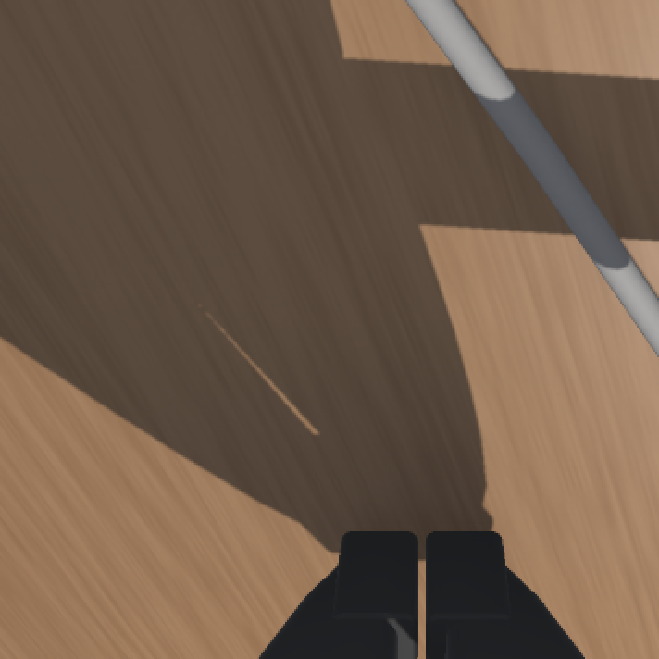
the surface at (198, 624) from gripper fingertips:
42 millimeters.
